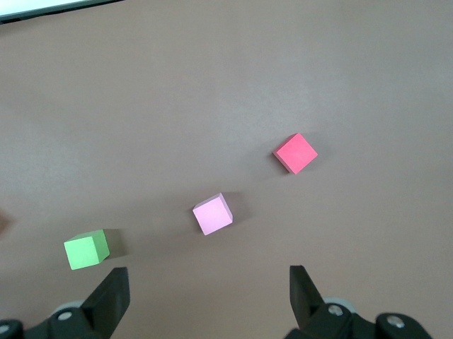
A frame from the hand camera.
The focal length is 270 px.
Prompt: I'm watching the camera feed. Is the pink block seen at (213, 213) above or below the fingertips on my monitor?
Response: Above

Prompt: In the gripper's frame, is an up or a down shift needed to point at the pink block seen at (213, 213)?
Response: Down

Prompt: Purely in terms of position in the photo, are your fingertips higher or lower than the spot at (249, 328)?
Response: Higher

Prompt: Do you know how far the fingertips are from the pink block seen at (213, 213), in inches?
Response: Approximately 15.5 in

